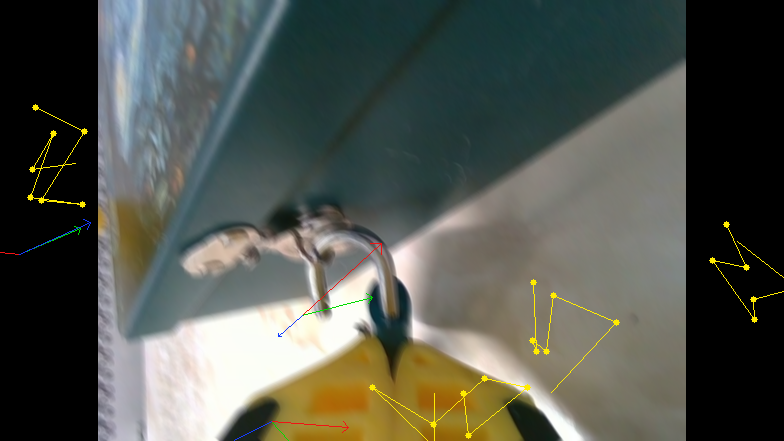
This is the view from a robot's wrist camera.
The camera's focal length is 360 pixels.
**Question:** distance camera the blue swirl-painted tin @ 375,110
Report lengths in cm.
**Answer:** 5.6

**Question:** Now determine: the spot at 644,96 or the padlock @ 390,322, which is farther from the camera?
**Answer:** padlock @ 390,322

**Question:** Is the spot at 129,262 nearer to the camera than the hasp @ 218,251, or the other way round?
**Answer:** hasp @ 218,251

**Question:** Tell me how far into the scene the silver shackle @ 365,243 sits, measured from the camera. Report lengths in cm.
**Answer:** 8.6

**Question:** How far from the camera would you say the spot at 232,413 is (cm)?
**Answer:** 26.4

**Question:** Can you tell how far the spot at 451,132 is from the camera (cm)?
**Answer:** 6.8

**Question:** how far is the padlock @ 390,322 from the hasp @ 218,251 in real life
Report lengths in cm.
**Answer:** 4.5

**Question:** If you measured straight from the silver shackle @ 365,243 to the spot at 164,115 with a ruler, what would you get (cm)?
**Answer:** 4.8

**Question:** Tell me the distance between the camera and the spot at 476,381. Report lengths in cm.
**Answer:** 7.0

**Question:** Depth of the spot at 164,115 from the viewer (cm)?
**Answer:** 6.7

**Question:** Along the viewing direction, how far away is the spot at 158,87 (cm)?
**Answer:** 7.0

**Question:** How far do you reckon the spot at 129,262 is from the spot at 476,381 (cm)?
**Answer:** 9.6

